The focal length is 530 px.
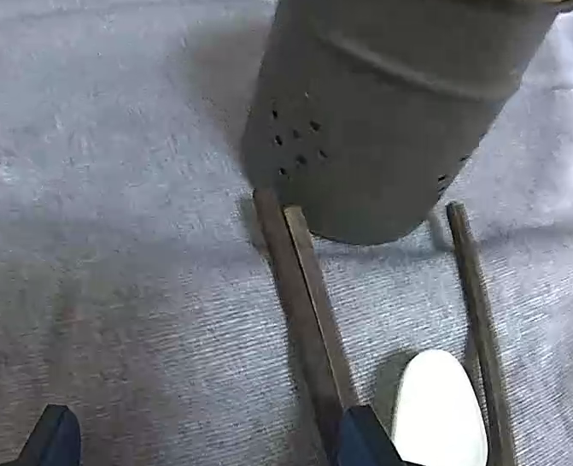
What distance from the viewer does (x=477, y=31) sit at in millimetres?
110

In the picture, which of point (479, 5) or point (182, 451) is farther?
point (182, 451)

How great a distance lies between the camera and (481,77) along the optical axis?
0.122 metres

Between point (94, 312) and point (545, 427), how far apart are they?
0.161 m

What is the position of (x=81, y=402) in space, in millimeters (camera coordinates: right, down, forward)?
(-56, 47, 132)

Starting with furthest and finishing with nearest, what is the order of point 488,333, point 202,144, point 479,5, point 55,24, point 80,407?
1. point 55,24
2. point 202,144
3. point 488,333
4. point 80,407
5. point 479,5

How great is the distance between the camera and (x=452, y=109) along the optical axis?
0.431ft

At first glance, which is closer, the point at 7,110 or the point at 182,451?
the point at 182,451

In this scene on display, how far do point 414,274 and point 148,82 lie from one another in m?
0.134

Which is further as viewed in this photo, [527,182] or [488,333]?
[527,182]

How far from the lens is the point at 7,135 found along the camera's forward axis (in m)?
0.179

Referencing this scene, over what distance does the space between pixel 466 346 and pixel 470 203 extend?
0.070 meters

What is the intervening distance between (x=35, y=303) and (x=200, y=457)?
68mm

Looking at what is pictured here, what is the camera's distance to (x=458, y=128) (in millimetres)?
139

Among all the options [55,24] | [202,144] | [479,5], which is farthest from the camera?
[55,24]

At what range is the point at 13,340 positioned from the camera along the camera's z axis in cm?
13.6

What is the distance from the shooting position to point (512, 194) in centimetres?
23.2

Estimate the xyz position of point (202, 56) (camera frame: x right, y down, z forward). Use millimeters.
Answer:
(-37, -82, 233)

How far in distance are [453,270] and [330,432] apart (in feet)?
0.281

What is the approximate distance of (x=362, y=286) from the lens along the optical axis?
0.586 feet

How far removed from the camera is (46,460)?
8.6 cm

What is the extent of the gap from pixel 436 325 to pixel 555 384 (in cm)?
5.7

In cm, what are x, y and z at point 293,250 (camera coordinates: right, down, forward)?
(0.2, 0.6, 16.8)
